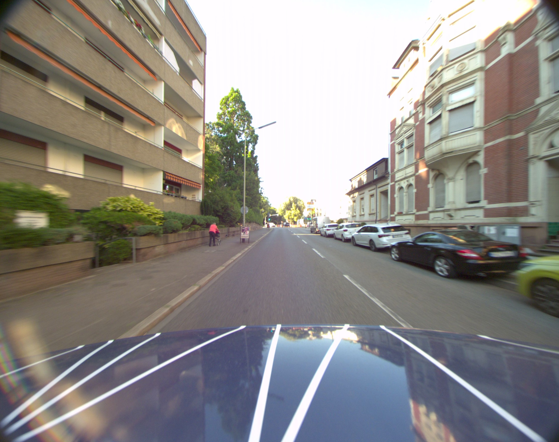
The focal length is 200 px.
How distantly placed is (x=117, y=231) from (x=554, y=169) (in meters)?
16.5

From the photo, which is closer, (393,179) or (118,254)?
(118,254)

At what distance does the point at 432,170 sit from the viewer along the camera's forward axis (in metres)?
12.9

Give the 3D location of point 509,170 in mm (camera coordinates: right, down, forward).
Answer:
(9957, -2151, 8740)

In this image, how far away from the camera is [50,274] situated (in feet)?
14.3

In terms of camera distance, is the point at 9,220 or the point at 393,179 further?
the point at 393,179

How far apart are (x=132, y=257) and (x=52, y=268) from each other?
2.55 metres

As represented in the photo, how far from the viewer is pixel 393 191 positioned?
18034 millimetres

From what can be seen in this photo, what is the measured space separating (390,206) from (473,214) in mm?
8340

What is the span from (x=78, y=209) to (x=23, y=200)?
432 centimetres

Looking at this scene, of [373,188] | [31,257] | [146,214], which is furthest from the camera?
[373,188]

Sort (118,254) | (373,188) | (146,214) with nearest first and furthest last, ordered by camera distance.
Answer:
(118,254)
(146,214)
(373,188)

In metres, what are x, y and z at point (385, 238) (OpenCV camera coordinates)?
(5.20, 0.85, 9.82)

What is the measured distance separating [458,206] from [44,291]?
652 inches

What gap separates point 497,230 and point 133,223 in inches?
543

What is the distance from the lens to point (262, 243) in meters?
16.0

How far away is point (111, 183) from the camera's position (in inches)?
423

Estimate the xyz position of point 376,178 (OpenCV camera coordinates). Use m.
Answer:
(10.95, -4.78, 22.71)

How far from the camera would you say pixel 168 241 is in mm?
8768

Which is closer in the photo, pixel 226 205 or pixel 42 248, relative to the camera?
pixel 42 248

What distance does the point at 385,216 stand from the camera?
20603 millimetres

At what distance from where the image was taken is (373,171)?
23.0 meters

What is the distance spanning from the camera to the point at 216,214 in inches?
722
